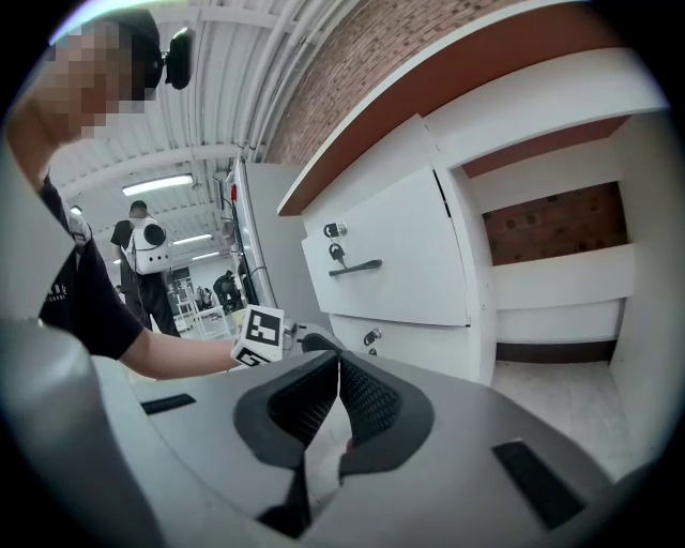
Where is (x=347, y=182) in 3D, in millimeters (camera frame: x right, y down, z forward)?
(11, -154, 254)

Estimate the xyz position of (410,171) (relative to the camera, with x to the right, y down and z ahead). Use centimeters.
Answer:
(8.4, -12.2, 16.8)

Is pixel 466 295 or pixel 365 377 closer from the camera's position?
pixel 365 377

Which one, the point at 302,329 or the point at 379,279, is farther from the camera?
the point at 302,329

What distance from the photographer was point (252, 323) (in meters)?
0.22

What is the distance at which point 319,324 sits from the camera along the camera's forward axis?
1.25m

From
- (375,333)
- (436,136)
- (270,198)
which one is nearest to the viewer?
(436,136)

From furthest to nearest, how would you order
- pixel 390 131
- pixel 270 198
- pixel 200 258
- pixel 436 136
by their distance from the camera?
pixel 200 258 → pixel 270 198 → pixel 390 131 → pixel 436 136

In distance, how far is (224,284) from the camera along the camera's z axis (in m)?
4.18

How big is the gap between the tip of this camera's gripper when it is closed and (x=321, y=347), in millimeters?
211

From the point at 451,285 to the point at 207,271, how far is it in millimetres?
5841

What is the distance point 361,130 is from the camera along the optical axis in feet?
0.54

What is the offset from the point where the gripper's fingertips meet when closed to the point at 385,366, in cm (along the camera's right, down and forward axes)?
(3.1, -0.2, -2.7)

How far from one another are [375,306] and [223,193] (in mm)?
4087

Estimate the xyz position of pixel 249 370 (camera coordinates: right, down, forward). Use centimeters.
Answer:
(-4.5, 4.9, 6.7)

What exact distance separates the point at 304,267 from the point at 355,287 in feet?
3.34

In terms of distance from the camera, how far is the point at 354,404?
8.3 centimetres

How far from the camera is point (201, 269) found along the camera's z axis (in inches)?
160.24

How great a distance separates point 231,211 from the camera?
1748mm

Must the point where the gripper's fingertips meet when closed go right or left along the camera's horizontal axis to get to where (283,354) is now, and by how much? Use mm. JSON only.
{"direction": "left", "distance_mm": 82}

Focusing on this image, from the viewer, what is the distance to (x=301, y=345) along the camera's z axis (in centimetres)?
26.7

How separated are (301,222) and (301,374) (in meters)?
1.30

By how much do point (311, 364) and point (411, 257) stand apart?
0.512 feet

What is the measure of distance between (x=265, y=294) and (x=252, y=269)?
0.34 metres

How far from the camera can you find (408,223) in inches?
6.89

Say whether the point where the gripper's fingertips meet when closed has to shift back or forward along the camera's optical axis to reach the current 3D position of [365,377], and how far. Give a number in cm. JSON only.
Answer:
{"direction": "back", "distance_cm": 3.1}

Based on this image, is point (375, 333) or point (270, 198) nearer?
point (375, 333)
